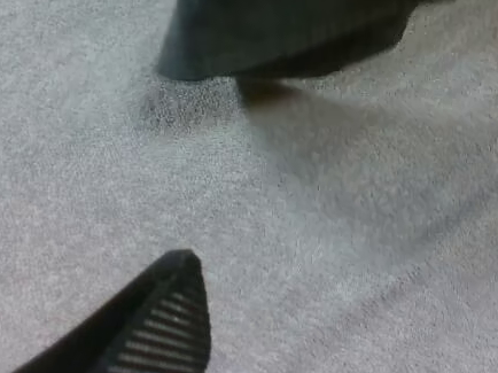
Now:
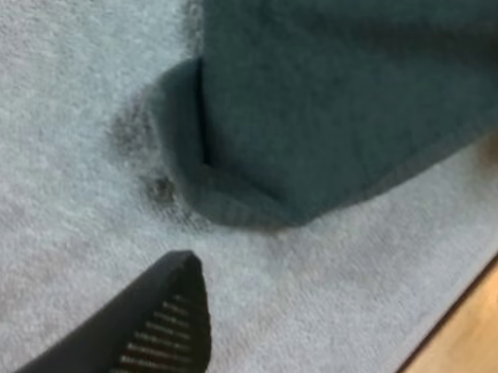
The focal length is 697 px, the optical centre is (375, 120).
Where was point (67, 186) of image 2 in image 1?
[258, 335]
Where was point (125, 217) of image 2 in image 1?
[303, 362]
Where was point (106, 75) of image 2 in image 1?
[288, 243]
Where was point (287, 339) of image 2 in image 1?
out of view
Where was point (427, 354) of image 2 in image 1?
out of view
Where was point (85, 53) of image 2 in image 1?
[273, 227]
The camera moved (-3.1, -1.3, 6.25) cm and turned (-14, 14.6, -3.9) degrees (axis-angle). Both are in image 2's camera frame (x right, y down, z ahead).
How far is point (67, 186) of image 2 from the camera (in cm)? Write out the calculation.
Same point in image 1: (258, 335)
Lens distortion: small
With the camera's turn undone = (258, 335) rotated by (14, -14.6, 3.9) degrees = (62, 152)
Disparity in y = 152 - 186 = -34 px
Pixels from centre = 152 - 120 = 32 px
Depth = (focal length * move down - pixels from centre * move ahead) / disparity = (697 * (-1.3) - 32 * 6.25) / (-34) = (-906.1 - 200) / (-34) = -1106.1 / (-34) = 32.5 cm
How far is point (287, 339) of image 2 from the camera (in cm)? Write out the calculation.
Same point in image 1: out of view, so can't triangulate
Depth by eye: about 33.9 cm
